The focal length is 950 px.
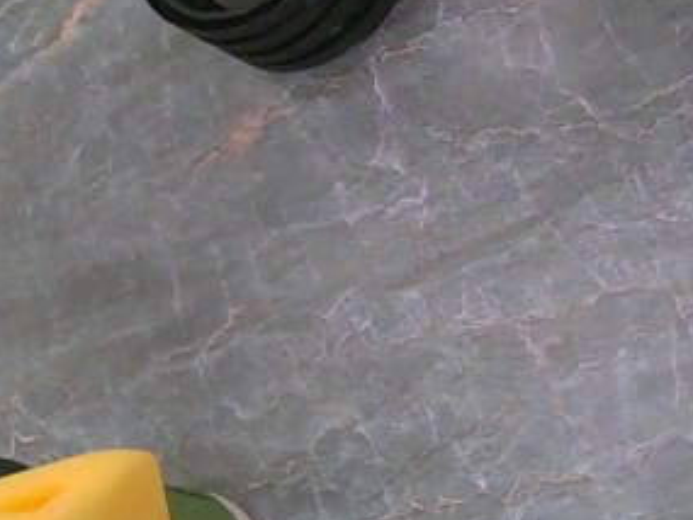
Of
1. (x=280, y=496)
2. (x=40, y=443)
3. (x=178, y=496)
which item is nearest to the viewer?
(x=178, y=496)

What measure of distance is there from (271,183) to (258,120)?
2.8 cm

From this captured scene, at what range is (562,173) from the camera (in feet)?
1.108

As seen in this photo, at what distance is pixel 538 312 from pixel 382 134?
3.70 inches

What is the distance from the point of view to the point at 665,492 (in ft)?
1.004

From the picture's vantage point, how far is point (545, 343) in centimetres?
33.1

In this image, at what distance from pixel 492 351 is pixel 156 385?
0.450 ft

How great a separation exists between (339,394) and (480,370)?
0.179 ft

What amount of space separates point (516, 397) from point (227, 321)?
12.0cm

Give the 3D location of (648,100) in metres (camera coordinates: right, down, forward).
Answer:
(0.108, -0.057, 0.328)

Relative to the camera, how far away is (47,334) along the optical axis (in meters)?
0.424

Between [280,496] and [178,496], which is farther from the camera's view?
[280,496]

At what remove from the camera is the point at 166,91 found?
0.421 meters

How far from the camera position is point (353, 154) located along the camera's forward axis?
0.376 m

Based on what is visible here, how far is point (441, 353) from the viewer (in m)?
0.347

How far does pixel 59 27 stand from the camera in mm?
454

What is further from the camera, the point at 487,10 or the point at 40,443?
the point at 40,443

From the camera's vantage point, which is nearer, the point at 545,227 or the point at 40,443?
the point at 545,227

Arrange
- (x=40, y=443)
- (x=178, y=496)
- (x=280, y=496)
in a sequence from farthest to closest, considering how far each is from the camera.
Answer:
(x=40, y=443), (x=280, y=496), (x=178, y=496)

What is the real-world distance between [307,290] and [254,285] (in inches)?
0.93

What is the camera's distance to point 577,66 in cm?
34.2

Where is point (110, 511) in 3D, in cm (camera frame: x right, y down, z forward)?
(-2.0, 2.1, 9.0)

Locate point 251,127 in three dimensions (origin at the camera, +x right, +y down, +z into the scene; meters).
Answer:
(-0.038, -0.055, 0.399)
